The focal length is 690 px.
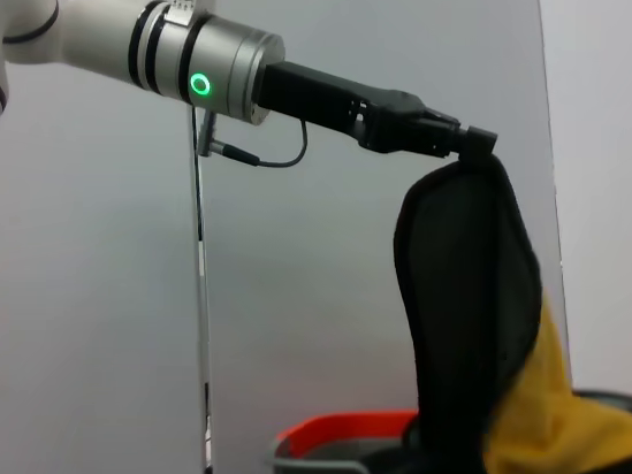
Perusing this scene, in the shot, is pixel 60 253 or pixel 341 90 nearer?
pixel 341 90

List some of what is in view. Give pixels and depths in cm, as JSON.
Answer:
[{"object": "towel", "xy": [465, 319], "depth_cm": 46.0}]

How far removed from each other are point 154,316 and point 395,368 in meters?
0.255

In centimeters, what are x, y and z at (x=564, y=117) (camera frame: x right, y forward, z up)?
(27.3, 77.5, 13.1)

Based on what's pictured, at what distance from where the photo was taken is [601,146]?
0.724 m

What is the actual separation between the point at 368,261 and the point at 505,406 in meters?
0.311

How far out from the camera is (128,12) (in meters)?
0.462

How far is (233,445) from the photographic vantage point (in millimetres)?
692

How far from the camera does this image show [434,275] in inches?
18.20

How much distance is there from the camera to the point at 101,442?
0.673 metres

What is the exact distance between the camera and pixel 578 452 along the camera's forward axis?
429 mm

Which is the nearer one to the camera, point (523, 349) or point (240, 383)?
point (523, 349)

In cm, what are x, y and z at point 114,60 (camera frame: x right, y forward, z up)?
(-13.4, 46.9, 11.8)

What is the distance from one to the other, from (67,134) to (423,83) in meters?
0.380

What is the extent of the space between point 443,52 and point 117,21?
42.8 centimetres

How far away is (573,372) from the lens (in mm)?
774

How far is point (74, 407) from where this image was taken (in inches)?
26.46
